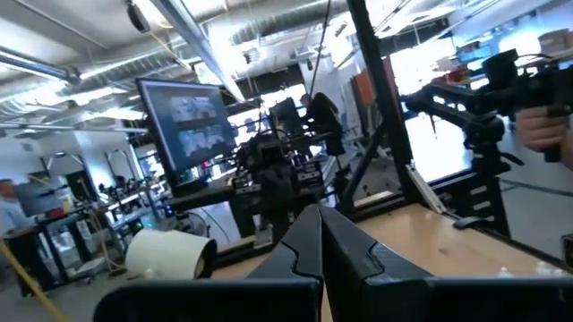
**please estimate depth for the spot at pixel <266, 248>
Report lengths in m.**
That's 0.76 m.

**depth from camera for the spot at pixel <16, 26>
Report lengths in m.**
It's about 3.23 m away.

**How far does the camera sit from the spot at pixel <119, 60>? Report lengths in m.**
4.14 m or so.

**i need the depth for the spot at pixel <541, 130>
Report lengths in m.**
About 0.44 m.

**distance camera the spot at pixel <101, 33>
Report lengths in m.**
The depth is 3.79 m.

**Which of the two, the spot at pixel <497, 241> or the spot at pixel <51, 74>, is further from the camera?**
The spot at pixel <51, 74> is farther.

